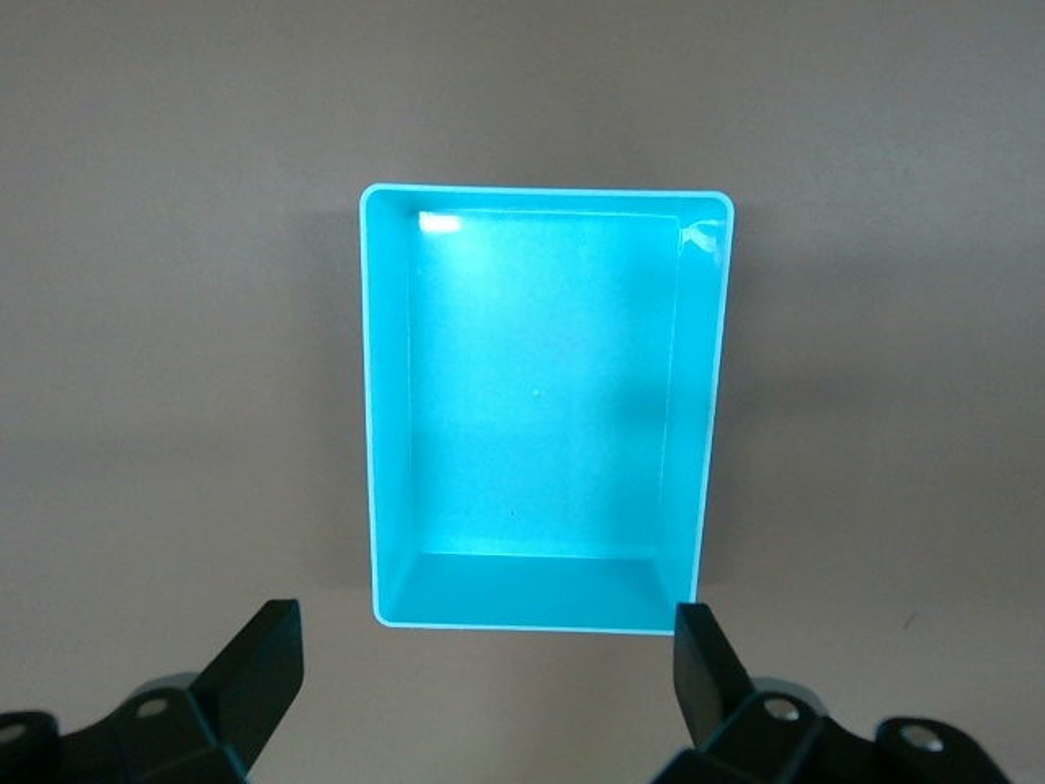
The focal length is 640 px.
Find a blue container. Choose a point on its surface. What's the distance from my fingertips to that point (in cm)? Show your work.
Where the fingertips would meet: pixel (487, 638), depth ≈ 16.4 cm
Blue container: pixel (542, 325), depth ≈ 52.3 cm
Ahead = object depth - fingertip depth = 52.3 - 16.4 = 35.9 cm
Right of the fingertips ≈ 2.3 cm
Down from the fingertips ≈ -12.3 cm
Total distance = sqrt(ahead^2 + right^2 + down^2) = sqrt(35.9^2 + 2.3^2 + (-12.3)^2) = 38.0 cm
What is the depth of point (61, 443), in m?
0.549
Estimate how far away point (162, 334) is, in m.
0.527
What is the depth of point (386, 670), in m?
0.604
